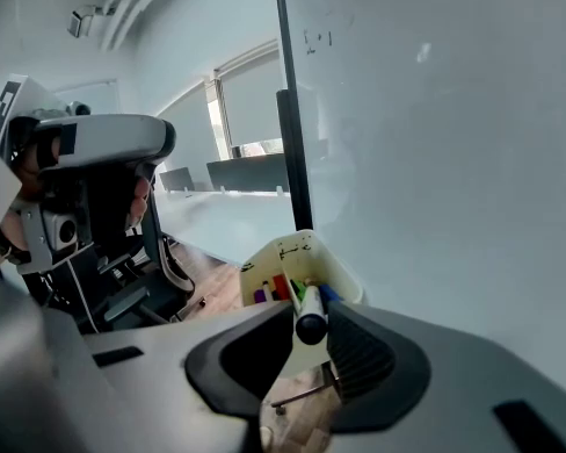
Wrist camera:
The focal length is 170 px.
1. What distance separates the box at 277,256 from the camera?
22.7 cm.
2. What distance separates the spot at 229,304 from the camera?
136.9 cm.
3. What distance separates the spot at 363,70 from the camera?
7.1 cm.
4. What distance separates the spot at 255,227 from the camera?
81.3 cm.
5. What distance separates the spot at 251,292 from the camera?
22.6 cm.
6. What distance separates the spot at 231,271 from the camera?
172.9 cm.
